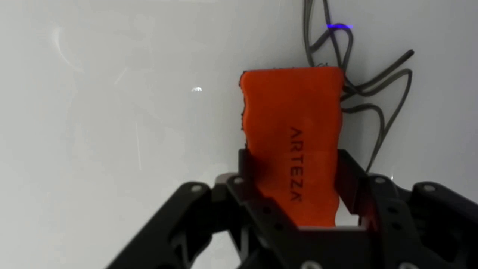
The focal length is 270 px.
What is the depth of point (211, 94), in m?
0.178
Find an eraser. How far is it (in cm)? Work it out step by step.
Location: (293, 112)
Edge pixels: (247, 146), (337, 146)
Size in the image = 337 - 247 = 90 px
Real size ≈ 5.0 cm
Distance = focal length * real size / size in the image = 270 * 5.0 / 90 = 15.0 cm
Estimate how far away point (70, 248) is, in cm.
20.7
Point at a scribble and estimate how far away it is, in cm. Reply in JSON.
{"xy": [382, 129], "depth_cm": 19.0}
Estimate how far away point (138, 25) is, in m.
0.162
